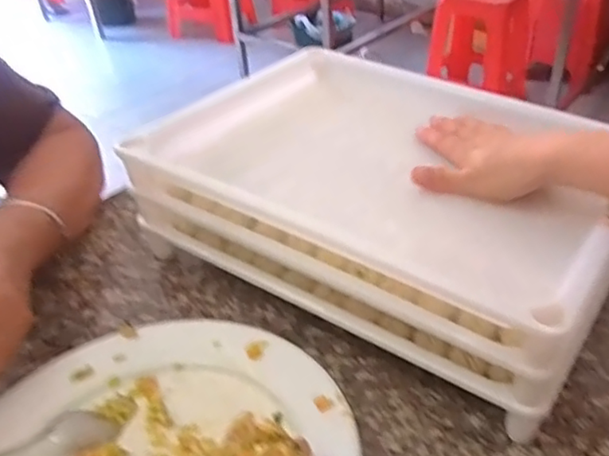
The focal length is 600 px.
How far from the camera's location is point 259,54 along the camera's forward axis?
2506mm

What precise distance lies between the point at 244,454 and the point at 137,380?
0.459ft

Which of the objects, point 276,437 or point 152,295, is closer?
point 276,437

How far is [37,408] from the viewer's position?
1.409 ft

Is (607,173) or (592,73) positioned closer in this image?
(607,173)

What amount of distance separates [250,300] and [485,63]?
6.502ft

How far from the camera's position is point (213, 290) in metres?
0.536

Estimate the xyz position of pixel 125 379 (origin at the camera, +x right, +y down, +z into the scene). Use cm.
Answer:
(-12.3, 10.7, 44.7)

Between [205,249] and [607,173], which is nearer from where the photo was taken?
[607,173]

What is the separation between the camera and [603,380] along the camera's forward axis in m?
0.417

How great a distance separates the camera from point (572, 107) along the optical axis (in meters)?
2.470

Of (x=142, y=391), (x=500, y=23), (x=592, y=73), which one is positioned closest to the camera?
(x=142, y=391)

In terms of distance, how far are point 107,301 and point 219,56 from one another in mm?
2188

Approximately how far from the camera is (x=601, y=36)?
225.1 centimetres

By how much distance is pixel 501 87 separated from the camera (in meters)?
2.252

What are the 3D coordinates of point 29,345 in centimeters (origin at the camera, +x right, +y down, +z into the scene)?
(-20.9, 9.1, 50.2)

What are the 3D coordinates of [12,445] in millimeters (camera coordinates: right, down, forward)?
(-180, 137, 410)

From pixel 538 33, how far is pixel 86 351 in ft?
7.662

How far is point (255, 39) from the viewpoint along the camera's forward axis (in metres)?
2.497

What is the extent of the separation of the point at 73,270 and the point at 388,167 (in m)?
0.294

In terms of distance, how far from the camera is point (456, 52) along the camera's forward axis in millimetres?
2387

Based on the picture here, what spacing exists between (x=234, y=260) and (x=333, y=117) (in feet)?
0.616

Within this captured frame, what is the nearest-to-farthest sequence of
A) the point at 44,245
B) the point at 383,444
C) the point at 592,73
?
the point at 383,444
the point at 44,245
the point at 592,73
